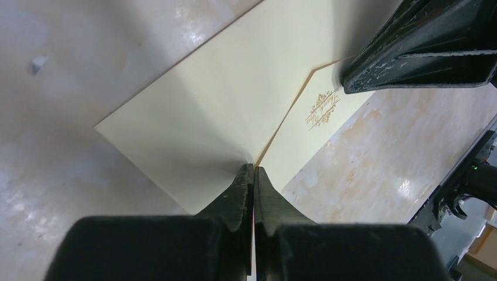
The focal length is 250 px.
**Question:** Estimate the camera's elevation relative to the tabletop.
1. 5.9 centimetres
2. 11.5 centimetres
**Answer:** 2.

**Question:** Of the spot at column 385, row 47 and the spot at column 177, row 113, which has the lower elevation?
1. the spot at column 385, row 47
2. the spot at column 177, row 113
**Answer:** 2.

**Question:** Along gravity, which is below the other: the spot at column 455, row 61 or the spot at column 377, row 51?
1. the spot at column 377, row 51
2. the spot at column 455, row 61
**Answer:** 1.

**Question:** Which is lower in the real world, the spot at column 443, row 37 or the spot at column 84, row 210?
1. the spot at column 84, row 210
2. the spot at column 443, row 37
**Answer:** 1.

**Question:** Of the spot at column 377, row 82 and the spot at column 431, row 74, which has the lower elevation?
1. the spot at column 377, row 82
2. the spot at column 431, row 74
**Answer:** 1.

